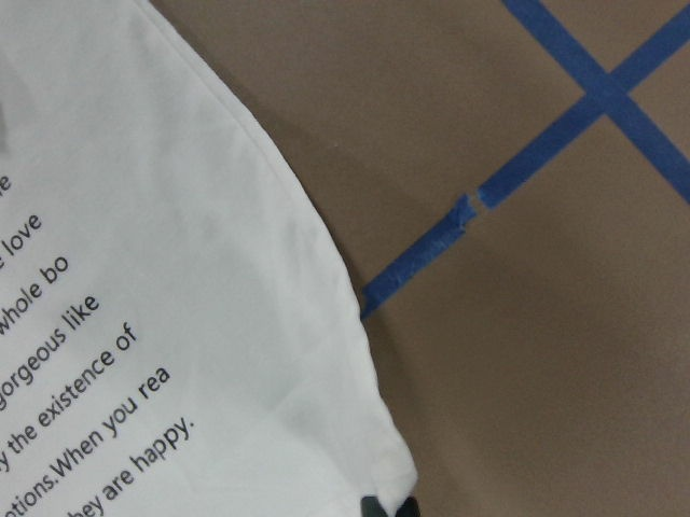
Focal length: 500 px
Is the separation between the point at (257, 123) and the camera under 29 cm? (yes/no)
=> yes
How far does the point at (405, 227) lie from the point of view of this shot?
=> about 19.8 cm
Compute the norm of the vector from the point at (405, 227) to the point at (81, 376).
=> about 15.1 cm
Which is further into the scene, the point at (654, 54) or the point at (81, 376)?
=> the point at (81, 376)
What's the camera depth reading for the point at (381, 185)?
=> about 19.9 cm
